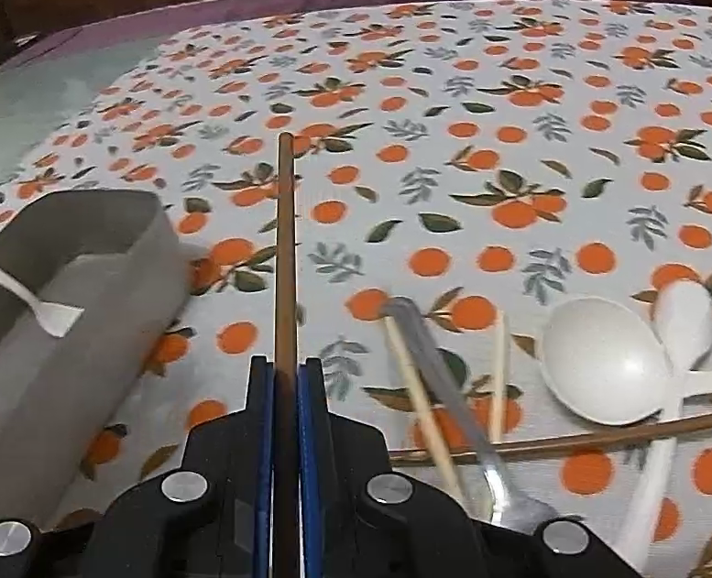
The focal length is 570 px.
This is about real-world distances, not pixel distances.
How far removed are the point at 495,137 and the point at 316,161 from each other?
0.410 feet

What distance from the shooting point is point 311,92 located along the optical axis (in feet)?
1.546

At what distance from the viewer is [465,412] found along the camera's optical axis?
0.711 feet

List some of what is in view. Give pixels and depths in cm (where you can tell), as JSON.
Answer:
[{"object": "tray", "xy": [105, 225], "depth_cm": 33.1}, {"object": "metal fork", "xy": [472, 445], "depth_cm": 20.9}, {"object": "white ladle", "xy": [609, 363], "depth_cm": 20.7}, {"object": "orange-print tablecloth", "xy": [564, 134], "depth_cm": 35.3}, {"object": "white spoon", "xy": [683, 326], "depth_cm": 21.4}, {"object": "dark brown chopstick", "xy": [286, 262]}]

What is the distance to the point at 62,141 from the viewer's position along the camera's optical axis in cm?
52.0

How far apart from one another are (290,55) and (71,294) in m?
0.350

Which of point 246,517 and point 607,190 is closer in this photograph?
point 246,517

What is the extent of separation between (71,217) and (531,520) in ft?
1.041

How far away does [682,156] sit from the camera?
313 millimetres

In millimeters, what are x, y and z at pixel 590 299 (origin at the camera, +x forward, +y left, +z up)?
(222, -98, -6)

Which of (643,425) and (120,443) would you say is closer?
(643,425)

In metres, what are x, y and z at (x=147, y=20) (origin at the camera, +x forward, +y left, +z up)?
(1.278, 0.531, 0.698)

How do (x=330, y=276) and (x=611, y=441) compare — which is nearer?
(x=611, y=441)

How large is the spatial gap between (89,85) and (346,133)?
44.9 centimetres

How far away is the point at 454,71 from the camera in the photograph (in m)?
0.447

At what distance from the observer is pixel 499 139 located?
1.185ft

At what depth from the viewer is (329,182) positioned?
364 millimetres

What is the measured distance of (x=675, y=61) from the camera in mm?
401
